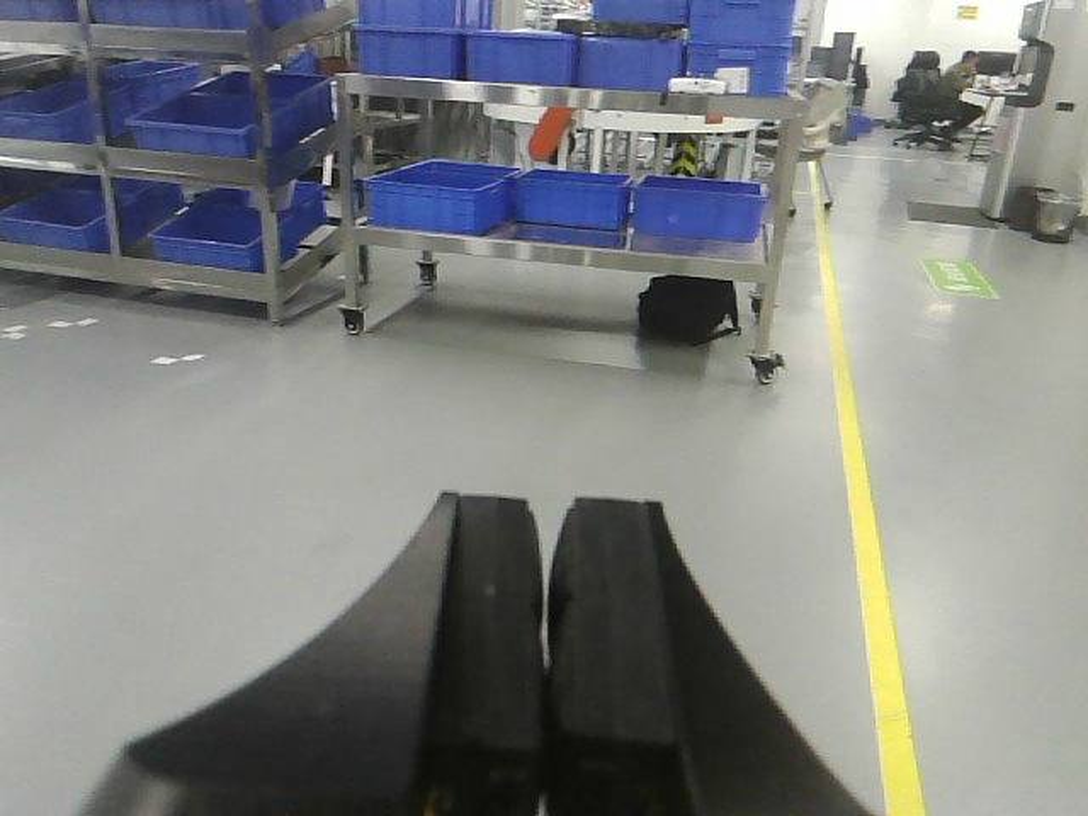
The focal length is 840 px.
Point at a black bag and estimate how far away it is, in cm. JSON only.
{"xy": [685, 308], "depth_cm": 293.6}
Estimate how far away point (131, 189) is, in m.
3.17
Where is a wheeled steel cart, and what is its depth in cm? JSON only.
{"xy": [561, 250], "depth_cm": 263.9}
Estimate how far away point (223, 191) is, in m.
3.18
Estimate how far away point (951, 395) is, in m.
2.64
